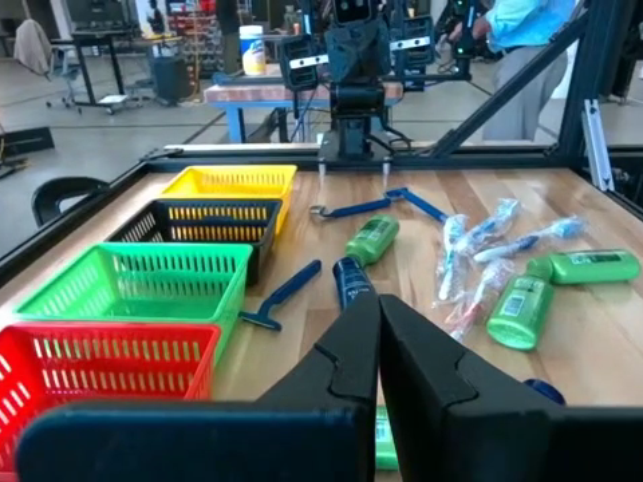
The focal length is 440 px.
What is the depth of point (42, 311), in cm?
32.7
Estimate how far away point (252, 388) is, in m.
0.313
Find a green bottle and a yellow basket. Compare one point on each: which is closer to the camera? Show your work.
Green bottle: pixel (606, 265), depth ≈ 40.8 cm
Yellow basket: pixel (204, 181), depth ≈ 61.5 cm
Compare the depths: 40.8 < 61.5
Closer to the camera: green bottle
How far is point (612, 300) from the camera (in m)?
0.394
